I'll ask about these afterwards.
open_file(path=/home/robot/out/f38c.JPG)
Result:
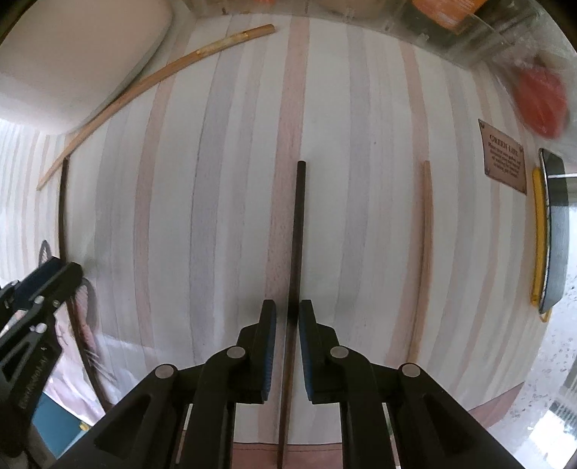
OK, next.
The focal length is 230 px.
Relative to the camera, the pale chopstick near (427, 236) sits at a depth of 12 centimeters.
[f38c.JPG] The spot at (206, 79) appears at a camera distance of 10 centimeters.
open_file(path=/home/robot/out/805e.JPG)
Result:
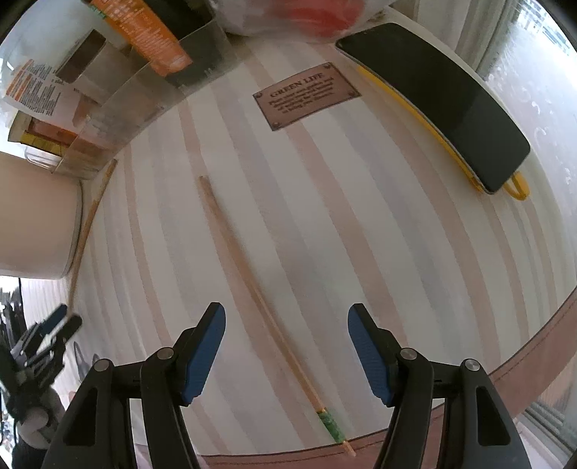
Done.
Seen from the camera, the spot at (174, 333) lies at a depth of 16 centimeters.
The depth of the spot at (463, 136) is 11 centimeters.
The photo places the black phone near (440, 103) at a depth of 12 centimeters.
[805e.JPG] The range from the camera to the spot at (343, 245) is 14 centimeters.
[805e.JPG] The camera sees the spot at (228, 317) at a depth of 15 centimeters.
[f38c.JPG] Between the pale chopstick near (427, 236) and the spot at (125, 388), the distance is 23 centimeters.
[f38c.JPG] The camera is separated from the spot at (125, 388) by 12 centimeters.
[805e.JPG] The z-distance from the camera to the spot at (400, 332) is 13 centimeters.
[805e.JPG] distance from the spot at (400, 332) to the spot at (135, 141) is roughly 29 centimeters
